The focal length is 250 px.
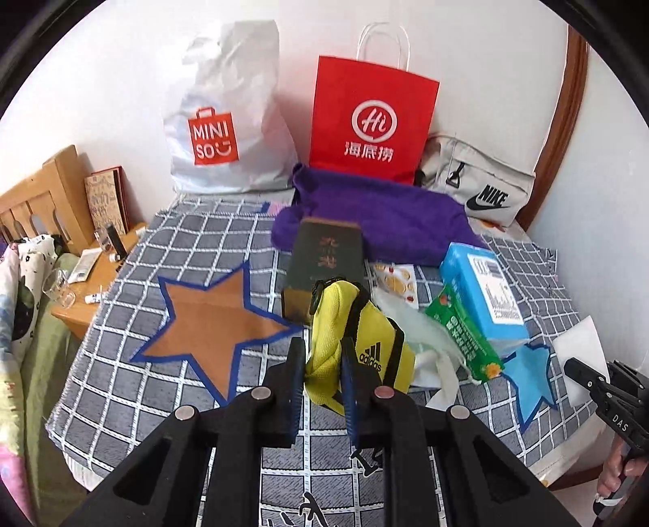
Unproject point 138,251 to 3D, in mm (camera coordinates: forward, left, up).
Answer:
(311, 282, 48)

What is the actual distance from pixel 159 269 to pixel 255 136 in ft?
0.81

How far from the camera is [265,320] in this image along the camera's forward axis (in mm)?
274

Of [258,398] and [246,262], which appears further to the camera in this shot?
[246,262]

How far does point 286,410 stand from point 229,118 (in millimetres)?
391

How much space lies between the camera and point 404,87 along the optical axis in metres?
0.33

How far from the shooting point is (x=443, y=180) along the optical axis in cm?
47.5

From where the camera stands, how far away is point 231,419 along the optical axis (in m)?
0.06

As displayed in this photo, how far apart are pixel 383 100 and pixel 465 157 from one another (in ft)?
0.74

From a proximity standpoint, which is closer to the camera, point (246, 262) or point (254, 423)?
point (254, 423)

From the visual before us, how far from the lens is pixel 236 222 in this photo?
1.264 feet

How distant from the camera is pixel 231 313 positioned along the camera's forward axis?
10.74 inches

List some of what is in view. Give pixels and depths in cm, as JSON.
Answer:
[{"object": "bed", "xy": [121, 365], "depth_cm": 19.9}]

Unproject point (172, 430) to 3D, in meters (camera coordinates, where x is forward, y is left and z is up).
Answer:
(0.053, 0.043, -0.043)

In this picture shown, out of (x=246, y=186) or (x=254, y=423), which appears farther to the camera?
(x=246, y=186)

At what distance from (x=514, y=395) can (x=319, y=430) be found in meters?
0.26

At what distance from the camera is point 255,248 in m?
0.35

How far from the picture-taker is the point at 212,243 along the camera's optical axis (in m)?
0.35
